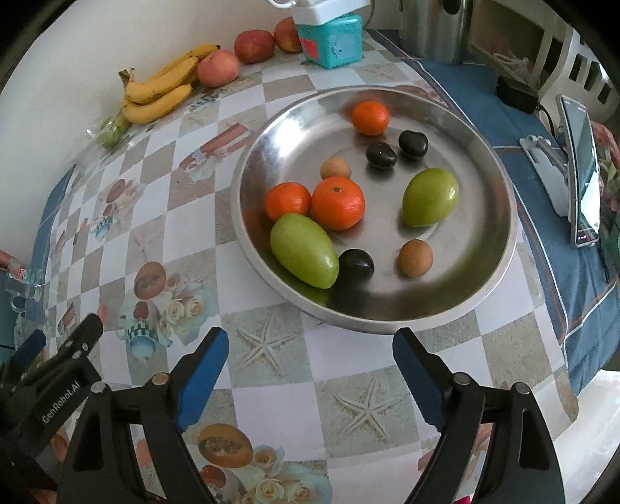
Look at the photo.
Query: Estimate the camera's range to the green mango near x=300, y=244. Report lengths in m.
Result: The green mango near x=300, y=244 sits about 0.147 metres away.
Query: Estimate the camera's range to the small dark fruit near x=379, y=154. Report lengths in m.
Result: The small dark fruit near x=379, y=154 sits about 0.179 metres away.
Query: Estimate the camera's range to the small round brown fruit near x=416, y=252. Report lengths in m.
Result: The small round brown fruit near x=416, y=252 sits about 0.151 metres away.
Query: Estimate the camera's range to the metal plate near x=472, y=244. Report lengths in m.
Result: The metal plate near x=472, y=244 sits about 0.159 metres away.
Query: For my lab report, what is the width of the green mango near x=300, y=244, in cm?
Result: Just about 3.4 centimetres.
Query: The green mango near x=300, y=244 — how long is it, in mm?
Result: close to 54 millimetres
